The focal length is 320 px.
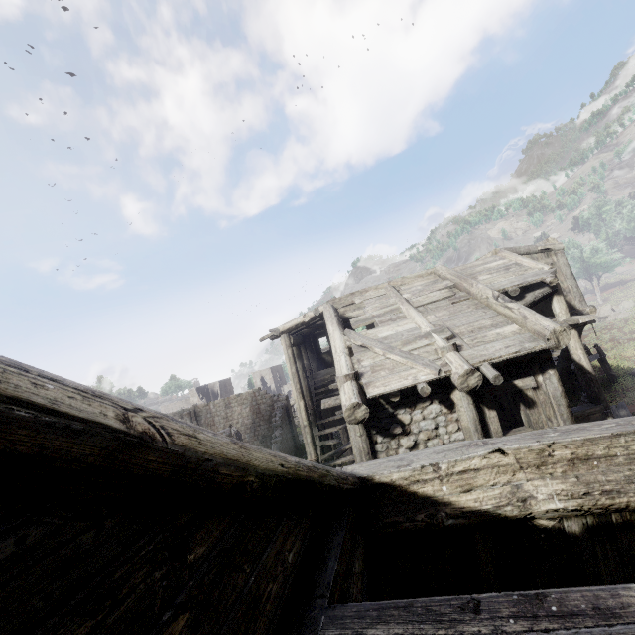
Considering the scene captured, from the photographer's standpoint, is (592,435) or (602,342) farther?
(602,342)

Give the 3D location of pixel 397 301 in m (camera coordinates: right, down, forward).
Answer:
(2.81, -0.58, 11.16)

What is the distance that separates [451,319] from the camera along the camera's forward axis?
9.10 m

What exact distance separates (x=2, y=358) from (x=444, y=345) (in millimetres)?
7846

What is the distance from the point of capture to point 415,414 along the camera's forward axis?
7.61 m

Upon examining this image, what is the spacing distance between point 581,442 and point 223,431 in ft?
58.0

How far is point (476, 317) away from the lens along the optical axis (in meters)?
8.80

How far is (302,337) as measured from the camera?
54.9 feet

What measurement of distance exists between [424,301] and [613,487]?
25.5 ft

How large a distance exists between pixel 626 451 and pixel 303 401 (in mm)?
10386

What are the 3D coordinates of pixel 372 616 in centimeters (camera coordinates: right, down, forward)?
(33, 178, 188)

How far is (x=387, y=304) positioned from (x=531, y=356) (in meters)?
4.75

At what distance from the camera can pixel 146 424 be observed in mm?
1253

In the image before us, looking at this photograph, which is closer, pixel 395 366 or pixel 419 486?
pixel 419 486

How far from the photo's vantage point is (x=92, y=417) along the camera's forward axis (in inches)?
41.8

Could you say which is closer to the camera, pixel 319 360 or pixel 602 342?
pixel 319 360

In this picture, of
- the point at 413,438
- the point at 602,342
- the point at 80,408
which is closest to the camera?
the point at 80,408

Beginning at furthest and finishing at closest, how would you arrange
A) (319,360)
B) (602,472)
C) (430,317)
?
(319,360) > (430,317) > (602,472)

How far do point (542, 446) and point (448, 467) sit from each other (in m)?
0.99

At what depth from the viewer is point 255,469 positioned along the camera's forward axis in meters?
1.82

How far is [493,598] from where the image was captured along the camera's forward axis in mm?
1767

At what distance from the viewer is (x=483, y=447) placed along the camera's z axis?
3.59 meters

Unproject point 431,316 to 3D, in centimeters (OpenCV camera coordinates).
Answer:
(346, -5, 966)
